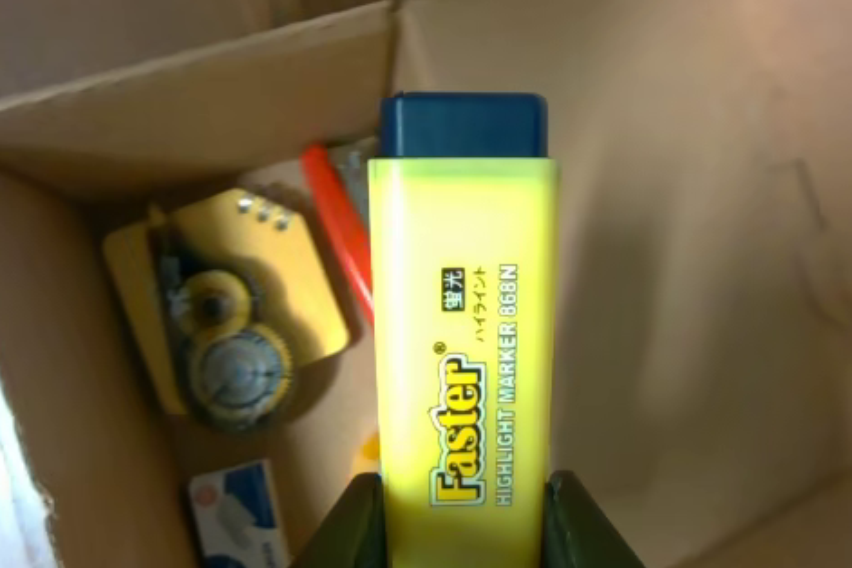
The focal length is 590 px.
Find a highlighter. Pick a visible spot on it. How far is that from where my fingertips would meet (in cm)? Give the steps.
Where the fingertips would meet: pixel (454, 520), depth: about 9.5 cm
Highlighter: pixel (463, 172), depth: about 7.3 cm
Forward = object depth - fingertip depth = 7.3 - 9.5 = -2.2 cm
Right of the fingertips: about 0.1 cm
Down from the fingertips: about -5.1 cm
Distance = sqrt(forward^2 + right^2 + down^2) = sqrt((-2.2)^2 + 0.1^2 + (-5.1)^2) = 5.6 cm
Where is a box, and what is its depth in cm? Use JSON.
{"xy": [800, 304], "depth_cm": 20.2}
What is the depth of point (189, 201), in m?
0.252
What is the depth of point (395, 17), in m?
0.178
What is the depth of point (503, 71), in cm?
18.1
